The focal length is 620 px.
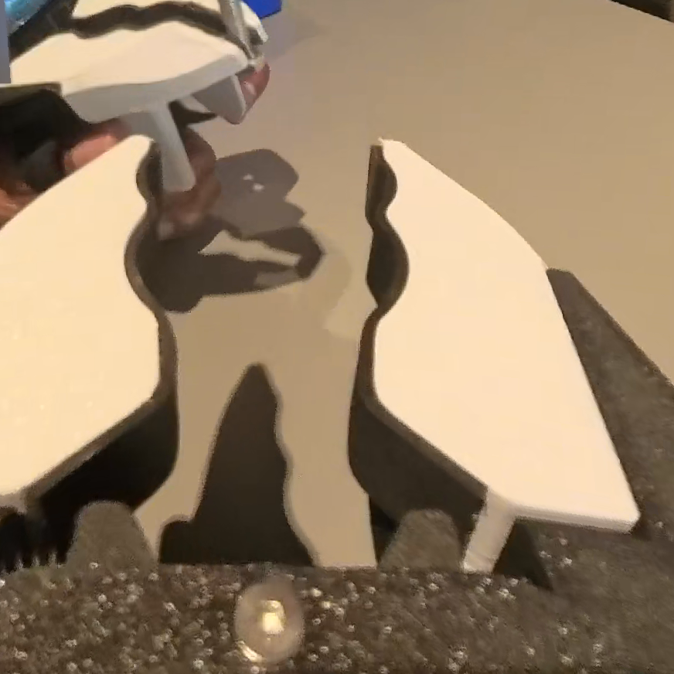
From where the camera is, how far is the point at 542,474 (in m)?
0.071

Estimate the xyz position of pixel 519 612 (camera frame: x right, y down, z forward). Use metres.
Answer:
(0.014, 0.020, 0.058)

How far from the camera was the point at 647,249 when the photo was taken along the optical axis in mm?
226

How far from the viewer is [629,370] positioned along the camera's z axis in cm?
8.2

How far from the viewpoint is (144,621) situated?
0.054 metres

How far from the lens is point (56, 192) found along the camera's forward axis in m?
0.096

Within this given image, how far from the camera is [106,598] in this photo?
0.178 feet

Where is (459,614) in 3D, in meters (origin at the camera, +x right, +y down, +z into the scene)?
(0.009, 0.020, 0.057)

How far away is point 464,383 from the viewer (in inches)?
3.06

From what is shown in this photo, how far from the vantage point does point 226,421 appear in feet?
0.726

